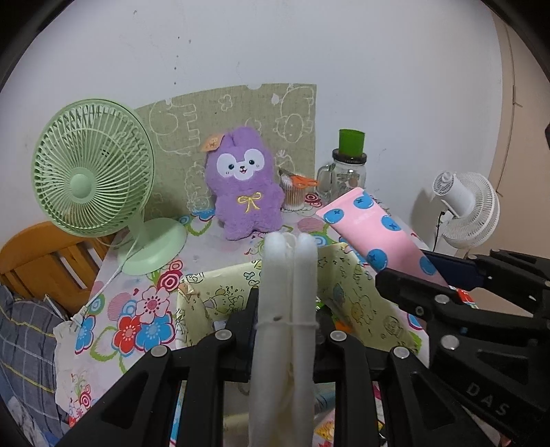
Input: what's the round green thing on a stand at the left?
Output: it's a green fan standing on the table.
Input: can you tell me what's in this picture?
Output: a black robot gripper is over a table with a flowery cloth, where there's an open fabric bin, a purple plush toy, a glass container with a green lid and a couple of fans, and something pink with blue spots is by the gripper.
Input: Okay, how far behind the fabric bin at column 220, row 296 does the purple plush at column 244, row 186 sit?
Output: 5.7 in
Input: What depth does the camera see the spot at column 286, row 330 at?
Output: 3.0 in
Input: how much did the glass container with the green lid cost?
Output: there's no way to tell its price from this photo.
